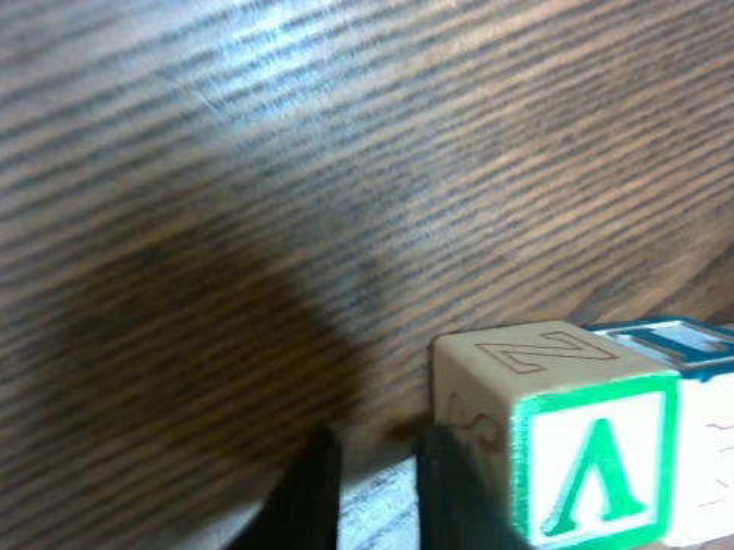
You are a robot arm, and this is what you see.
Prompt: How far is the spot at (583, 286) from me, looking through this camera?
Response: roughly 10.5cm

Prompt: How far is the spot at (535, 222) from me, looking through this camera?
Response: roughly 10.0cm

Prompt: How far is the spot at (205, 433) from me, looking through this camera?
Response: roughly 9.1cm

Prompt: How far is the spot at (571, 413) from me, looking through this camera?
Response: roughly 7.1cm

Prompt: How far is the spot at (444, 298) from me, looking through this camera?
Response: roughly 9.8cm

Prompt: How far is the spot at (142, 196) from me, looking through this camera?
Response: roughly 8.2cm

